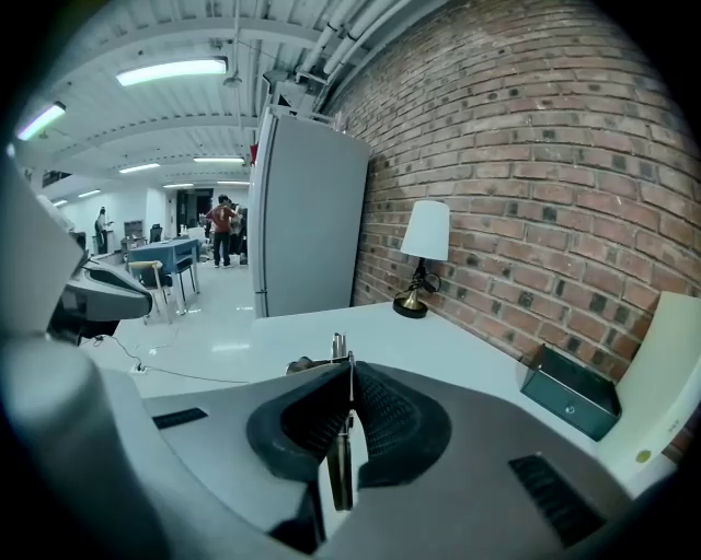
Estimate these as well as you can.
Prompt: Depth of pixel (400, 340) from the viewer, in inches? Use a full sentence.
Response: Pixel (400, 340) has a depth from the camera of 16.7 inches.

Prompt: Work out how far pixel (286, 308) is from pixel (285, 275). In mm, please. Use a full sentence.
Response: Between pixel (286, 308) and pixel (285, 275), the distance is 190 millimeters.

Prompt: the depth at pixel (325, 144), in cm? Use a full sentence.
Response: The z-distance from the camera to pixel (325, 144) is 65.7 centimeters.

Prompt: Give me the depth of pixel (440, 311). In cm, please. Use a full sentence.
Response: The camera is separated from pixel (440, 311) by 57.4 centimeters.

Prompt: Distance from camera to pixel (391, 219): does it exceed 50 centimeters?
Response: Yes

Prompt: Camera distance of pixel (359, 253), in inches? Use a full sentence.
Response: In this image, the depth of pixel (359, 253) is roughly 40.7 inches.

